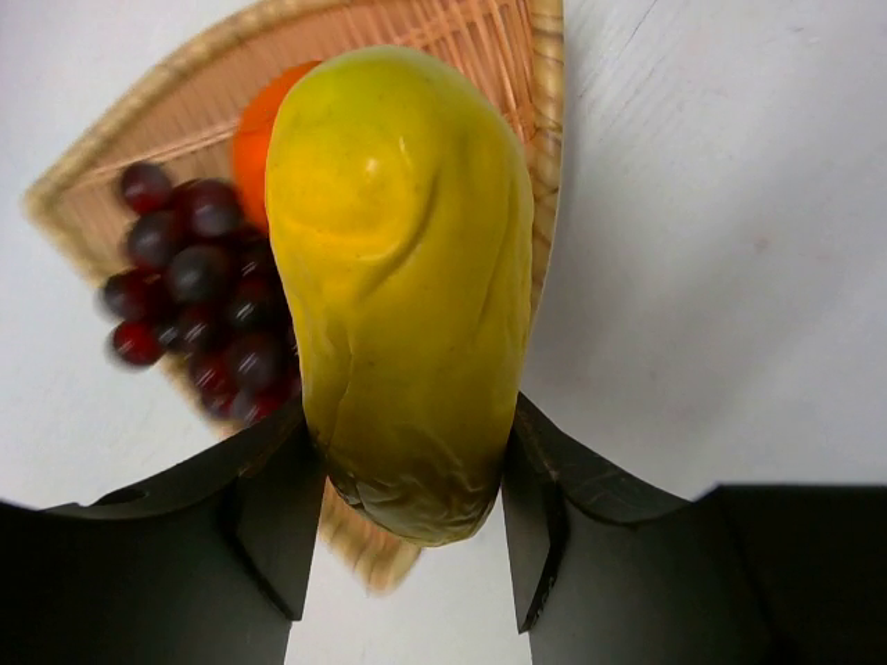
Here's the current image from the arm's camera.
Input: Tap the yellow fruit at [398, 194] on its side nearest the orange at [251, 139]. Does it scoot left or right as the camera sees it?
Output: right
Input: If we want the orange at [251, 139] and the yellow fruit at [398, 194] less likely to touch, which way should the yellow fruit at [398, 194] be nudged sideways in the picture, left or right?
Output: right
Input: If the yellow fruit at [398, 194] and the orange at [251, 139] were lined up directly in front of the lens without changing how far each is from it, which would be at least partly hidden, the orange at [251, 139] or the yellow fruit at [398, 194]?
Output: the orange
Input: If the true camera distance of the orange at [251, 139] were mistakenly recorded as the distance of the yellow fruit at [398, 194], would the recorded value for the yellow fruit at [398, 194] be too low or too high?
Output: too high
